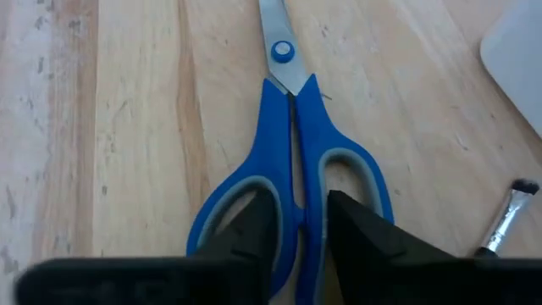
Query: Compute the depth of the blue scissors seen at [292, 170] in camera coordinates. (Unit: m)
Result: 0.10m
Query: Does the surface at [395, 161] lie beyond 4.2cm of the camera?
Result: yes
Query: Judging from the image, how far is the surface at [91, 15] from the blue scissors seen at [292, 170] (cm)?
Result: 10cm
